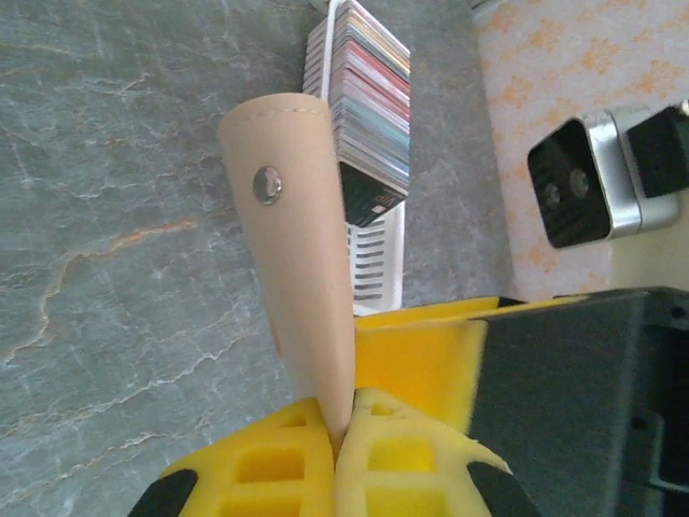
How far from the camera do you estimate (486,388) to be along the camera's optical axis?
0.285ft

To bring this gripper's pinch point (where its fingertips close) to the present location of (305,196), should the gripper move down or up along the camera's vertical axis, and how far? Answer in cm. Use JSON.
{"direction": "up", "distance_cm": 4.6}

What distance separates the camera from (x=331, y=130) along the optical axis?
0.08 metres

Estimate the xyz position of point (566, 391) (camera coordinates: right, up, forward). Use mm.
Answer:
(47, -27, 86)

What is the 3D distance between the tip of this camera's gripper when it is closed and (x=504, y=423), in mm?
33

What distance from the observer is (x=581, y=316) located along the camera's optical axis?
0.09 meters

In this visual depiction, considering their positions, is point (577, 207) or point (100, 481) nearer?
point (577, 207)

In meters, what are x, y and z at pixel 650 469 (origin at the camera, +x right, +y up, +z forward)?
(0.065, -0.044, 0.088)

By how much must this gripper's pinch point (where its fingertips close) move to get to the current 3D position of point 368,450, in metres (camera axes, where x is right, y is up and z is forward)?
(0.003, 0.004, -0.027)

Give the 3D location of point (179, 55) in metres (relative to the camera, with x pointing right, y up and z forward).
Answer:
(-0.109, 0.138, 0.285)

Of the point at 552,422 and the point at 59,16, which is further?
the point at 59,16

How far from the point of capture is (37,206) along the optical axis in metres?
0.21

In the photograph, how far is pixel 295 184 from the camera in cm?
7.4

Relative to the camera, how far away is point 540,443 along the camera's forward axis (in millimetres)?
86

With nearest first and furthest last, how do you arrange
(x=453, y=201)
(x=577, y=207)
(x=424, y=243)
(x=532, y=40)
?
(x=577, y=207)
(x=424, y=243)
(x=453, y=201)
(x=532, y=40)

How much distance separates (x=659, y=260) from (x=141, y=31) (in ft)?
0.99

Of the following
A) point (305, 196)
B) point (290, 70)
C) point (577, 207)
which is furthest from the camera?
point (290, 70)

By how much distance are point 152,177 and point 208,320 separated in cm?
9.5

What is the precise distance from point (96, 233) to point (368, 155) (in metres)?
0.20

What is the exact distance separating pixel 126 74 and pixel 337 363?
0.849ft

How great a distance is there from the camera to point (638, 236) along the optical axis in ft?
0.43

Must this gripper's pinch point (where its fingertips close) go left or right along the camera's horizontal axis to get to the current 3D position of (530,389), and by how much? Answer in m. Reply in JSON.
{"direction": "right", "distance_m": 0.038}

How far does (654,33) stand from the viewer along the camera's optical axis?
591 millimetres

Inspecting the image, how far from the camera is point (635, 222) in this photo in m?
0.12

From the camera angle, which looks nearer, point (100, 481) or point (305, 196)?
point (305, 196)

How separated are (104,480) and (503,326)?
22.0 cm

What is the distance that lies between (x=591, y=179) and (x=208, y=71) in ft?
0.86
